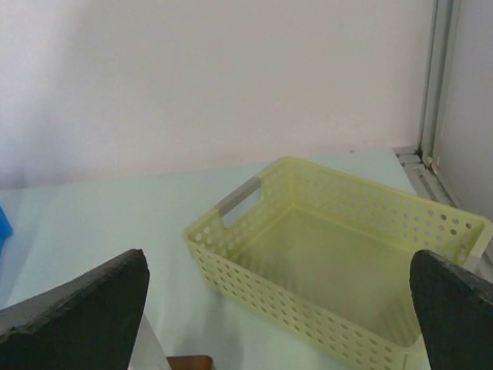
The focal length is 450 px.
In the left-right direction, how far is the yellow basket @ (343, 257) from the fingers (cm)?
8.2 cm to the right
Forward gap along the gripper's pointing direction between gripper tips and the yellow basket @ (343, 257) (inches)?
8.9 in
